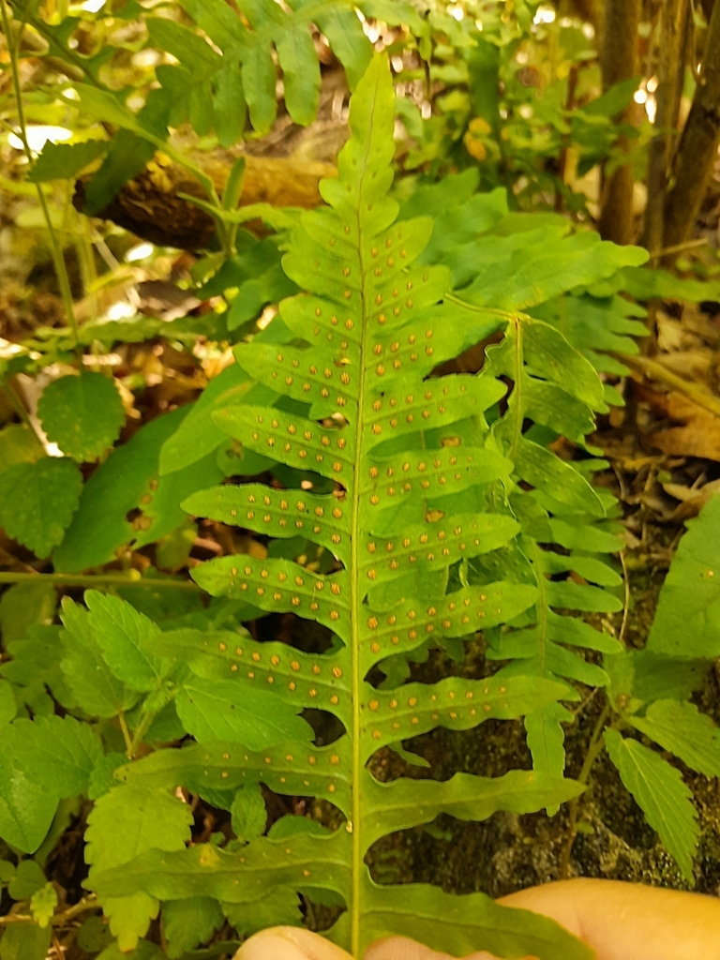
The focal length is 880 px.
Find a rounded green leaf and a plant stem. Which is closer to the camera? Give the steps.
Rounded green leaf: pixel (82, 413), depth: about 50.1 cm
Plant stem: pixel (583, 780), depth: about 42.0 cm
Comparison: 42.0 < 50.1
Closer: plant stem
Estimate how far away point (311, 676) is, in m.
0.338
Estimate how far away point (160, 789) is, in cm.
34.0
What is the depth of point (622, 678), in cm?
40.0
